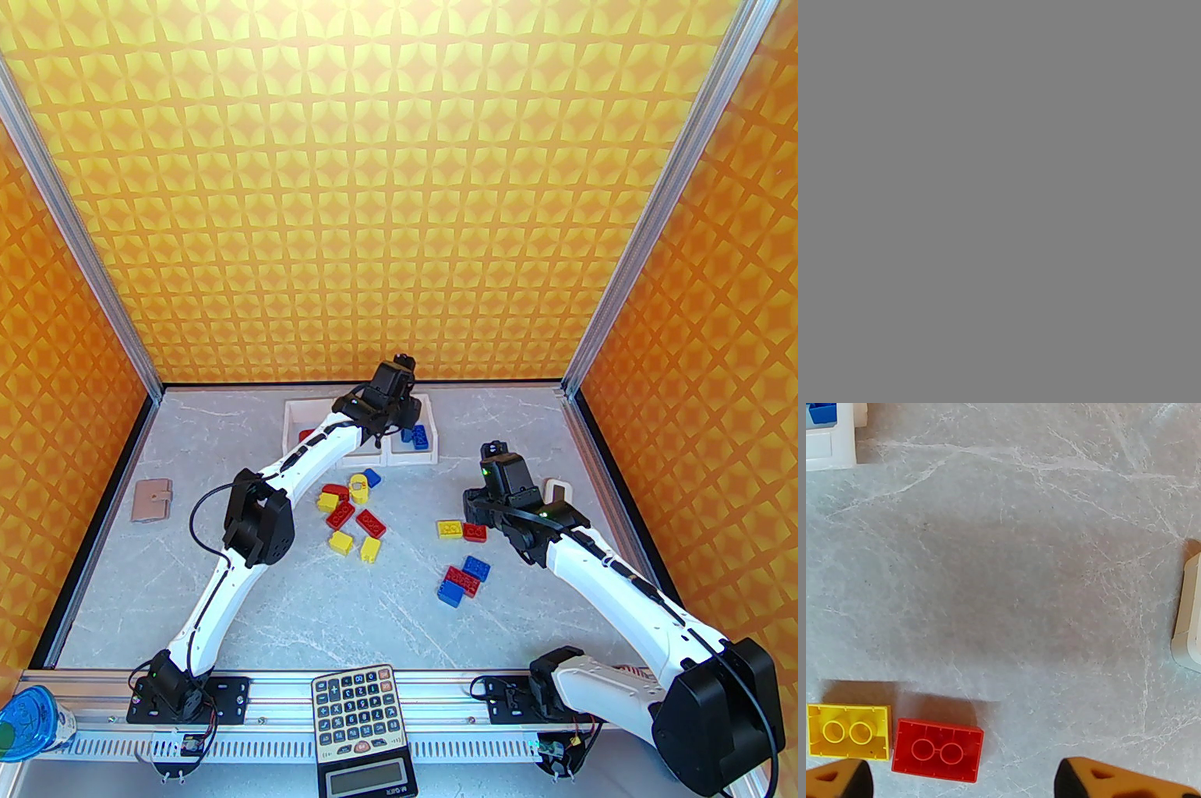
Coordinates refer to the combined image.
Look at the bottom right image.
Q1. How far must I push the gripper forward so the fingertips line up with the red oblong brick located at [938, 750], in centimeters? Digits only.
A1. 6.9

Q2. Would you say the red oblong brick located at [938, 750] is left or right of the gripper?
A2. left

